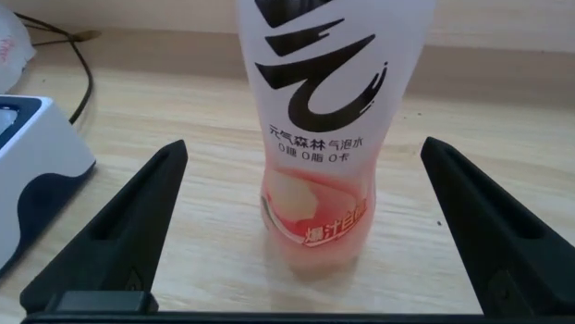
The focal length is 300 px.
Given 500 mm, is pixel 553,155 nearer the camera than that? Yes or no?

yes

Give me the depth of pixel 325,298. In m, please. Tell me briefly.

Relative to the camera, pixel 325,298 sits at a depth of 0.174 m.

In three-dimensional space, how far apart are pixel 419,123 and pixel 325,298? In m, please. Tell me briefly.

Going straight from pixel 419,123 to pixel 325,298 covers 0.187 m.

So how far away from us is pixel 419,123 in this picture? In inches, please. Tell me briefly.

The estimated depth of pixel 419,123 from the camera is 11.1 in.

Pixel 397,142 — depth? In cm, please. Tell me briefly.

Along the camera's viewing axis, pixel 397,142 is 26.5 cm out.

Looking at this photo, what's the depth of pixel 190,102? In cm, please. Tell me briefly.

Seen from the camera, pixel 190,102 lies at a depth of 32.8 cm.

